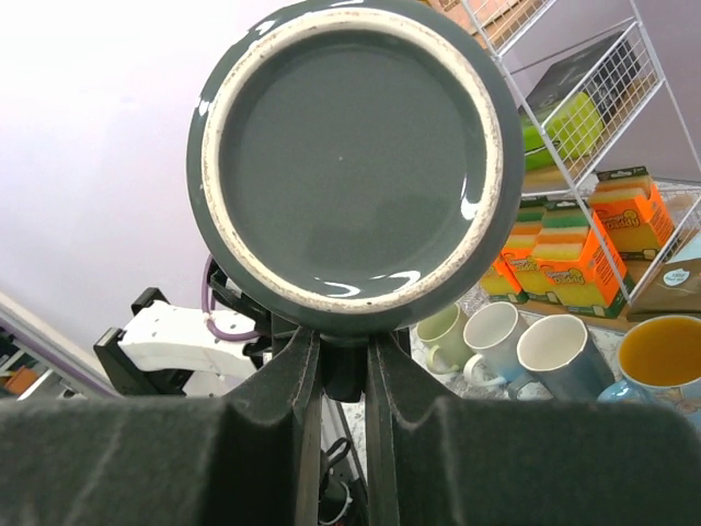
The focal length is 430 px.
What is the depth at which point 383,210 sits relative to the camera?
0.336 ft

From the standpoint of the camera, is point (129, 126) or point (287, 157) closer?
point (287, 157)

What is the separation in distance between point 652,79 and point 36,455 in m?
0.631

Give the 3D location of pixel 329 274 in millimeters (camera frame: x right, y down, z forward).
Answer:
(-5, 2, 104)

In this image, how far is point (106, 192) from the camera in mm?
761

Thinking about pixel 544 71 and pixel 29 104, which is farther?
pixel 29 104

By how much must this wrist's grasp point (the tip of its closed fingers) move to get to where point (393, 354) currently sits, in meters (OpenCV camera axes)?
(0.012, 0.002, -0.046)

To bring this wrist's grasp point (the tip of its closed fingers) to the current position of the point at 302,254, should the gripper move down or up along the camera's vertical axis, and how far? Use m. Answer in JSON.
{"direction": "up", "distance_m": 0.022}

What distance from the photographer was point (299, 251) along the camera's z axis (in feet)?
0.343

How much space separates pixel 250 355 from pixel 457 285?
12.29 inches

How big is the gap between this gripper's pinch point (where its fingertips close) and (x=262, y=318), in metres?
0.227

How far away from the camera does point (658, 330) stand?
0.424m

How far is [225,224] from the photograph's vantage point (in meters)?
0.099

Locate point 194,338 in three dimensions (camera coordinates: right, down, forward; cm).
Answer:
(-15.2, 6.8, 41.6)

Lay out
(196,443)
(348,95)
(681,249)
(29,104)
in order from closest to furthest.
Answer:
(196,443), (348,95), (681,249), (29,104)

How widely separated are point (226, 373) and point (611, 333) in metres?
0.504

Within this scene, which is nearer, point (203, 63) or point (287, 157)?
point (287, 157)

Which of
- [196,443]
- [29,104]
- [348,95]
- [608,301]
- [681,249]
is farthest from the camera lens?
[29,104]

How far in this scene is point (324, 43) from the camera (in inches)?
3.87

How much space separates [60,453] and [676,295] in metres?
0.584

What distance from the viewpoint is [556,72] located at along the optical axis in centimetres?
55.1

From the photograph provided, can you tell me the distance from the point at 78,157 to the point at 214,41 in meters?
0.309

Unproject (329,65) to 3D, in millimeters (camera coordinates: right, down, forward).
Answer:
(-5, -47, 100)

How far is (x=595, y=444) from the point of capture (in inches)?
1.25

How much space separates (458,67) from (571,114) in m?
0.416

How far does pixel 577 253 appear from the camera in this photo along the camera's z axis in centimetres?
54.1

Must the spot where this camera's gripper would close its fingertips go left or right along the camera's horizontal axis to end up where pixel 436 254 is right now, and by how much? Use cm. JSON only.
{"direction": "right", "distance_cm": 2.1}
